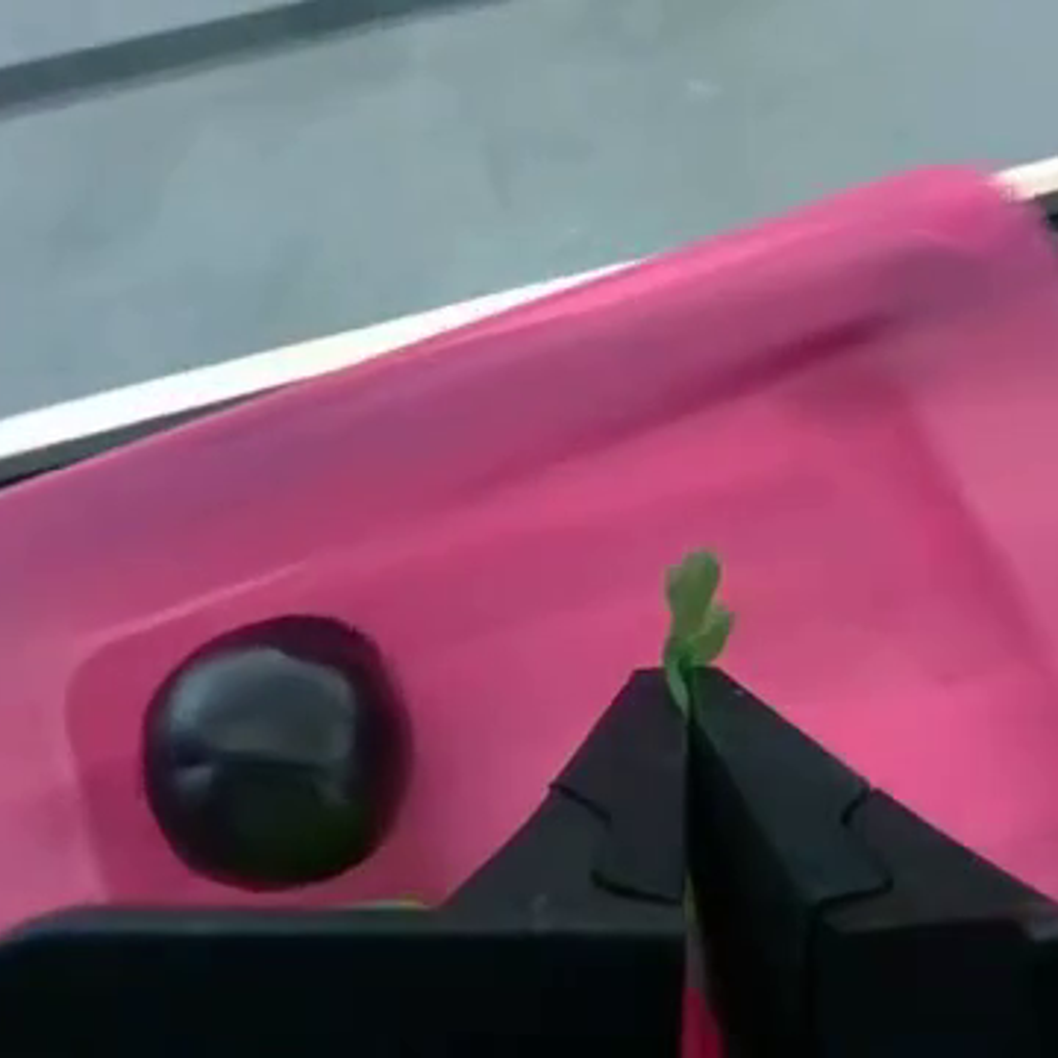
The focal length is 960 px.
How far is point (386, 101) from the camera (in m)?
1.346
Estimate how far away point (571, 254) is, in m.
1.254
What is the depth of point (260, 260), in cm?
126.2
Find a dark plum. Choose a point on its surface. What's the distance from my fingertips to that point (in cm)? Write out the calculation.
Where the fingertips would meet: pixel (683, 704), depth ≈ 11.0 cm
Dark plum: pixel (277, 750), depth ≈ 17.7 cm
Ahead = object depth - fingertip depth = 17.7 - 11.0 = 6.7 cm
Right of the fingertips ≈ -6.9 cm
Down from the fingertips ≈ 2.1 cm
Total distance = √(ahead² + right² + down²) = √(6.7² + (-6.9)² + 2.1²) = 9.8 cm
